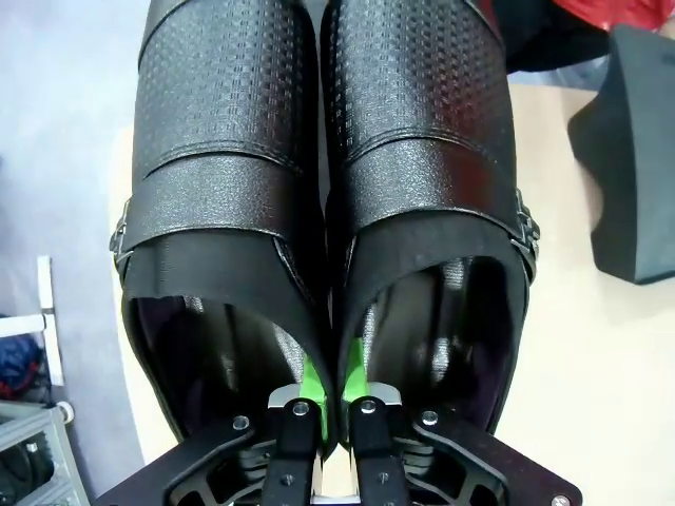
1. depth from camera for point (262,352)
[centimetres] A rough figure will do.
14 centimetres
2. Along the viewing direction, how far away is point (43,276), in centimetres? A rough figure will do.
123 centimetres
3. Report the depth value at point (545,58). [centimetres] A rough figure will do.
59 centimetres
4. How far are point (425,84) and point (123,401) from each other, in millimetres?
1503 millimetres
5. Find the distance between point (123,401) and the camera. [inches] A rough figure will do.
48 inches
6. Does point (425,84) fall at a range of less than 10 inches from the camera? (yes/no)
yes
